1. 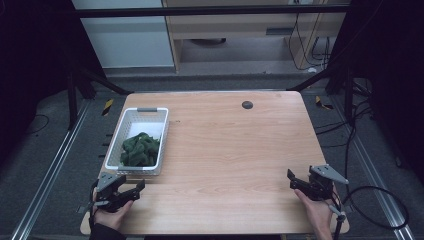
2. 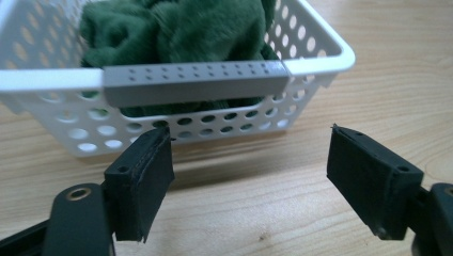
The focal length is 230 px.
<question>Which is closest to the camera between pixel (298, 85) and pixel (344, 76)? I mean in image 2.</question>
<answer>Pixel (298, 85) is closer.</answer>
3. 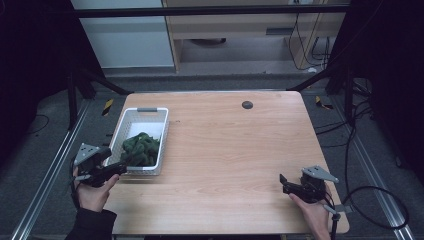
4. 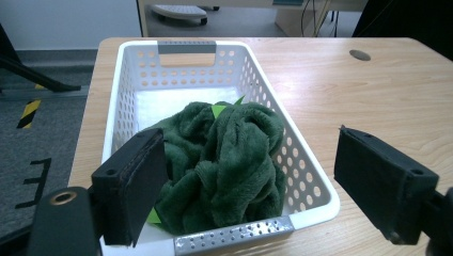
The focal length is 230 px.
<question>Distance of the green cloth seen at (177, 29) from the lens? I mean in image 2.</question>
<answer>That's 4.4 inches.</answer>
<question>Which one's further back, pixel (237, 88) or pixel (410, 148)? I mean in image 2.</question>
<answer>Pixel (410, 148) is the farther one.</answer>
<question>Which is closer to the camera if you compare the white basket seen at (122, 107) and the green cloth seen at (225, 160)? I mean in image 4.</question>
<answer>The green cloth sits closer.</answer>
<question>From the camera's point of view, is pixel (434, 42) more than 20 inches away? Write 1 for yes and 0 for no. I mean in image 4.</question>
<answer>1</answer>
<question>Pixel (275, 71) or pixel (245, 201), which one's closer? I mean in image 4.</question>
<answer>Pixel (245, 201), I think.</answer>
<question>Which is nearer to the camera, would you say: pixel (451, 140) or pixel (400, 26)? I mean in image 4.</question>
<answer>Pixel (451, 140) is closest.</answer>
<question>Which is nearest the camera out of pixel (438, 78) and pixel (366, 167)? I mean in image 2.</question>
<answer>pixel (366, 167)</answer>
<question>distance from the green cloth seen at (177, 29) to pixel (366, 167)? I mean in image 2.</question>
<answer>My estimate is 4.0 inches.</answer>
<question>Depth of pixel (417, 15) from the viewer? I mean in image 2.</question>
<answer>About 14.7 inches from the camera.</answer>
